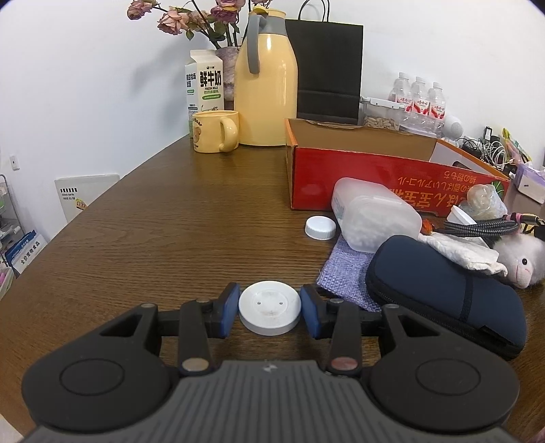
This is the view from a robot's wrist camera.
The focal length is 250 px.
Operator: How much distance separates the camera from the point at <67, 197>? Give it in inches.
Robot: About 35.6 inches
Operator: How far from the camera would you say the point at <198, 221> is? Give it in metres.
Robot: About 0.260 metres
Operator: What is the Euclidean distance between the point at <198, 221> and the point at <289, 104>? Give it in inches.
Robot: About 14.3 inches
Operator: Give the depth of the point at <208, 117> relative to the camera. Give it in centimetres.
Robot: About 44.1 centimetres
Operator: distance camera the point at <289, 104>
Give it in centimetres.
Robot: About 49.4 centimetres
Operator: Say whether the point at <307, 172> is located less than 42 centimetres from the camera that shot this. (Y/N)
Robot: Y
